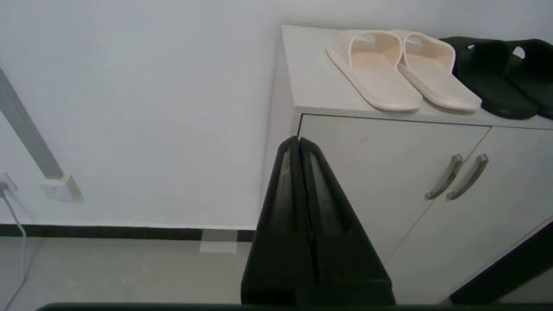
[request] need distance the point at [420, 108] to the point at [40, 143]
[mm]
[reply] 681 mm
[request] What's the distance from my viewpoint to the point at [536, 33] (mm)?
[reply] 486 mm
[request] What is the distance between the point at [536, 33] and the point at [244, 162], measured point to point (mm)?
[reply] 594 mm
[request] I'm trying to figure out how much farther back the point at [217, 263] is than the point at [40, 143]. Any idea (mm)?
[reply] 233 mm
[request] How far is the point at [479, 105] from where the picture was taken (mm)?
[reply] 287 mm
